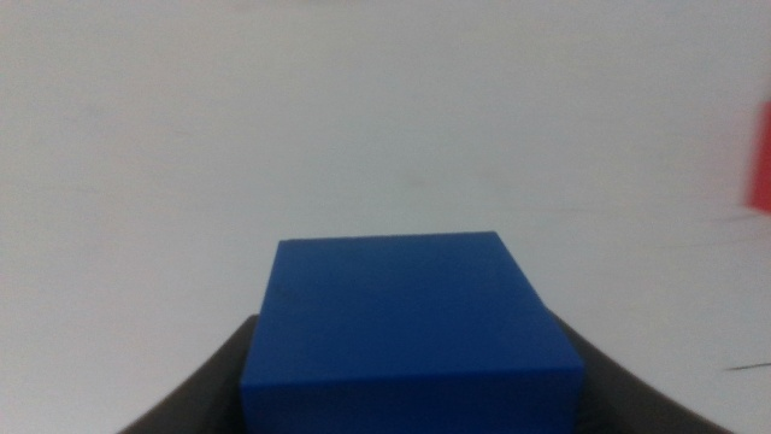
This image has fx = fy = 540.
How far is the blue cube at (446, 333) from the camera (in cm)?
10.2
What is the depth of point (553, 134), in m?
0.259
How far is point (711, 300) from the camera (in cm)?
28.5
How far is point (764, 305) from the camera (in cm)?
28.9
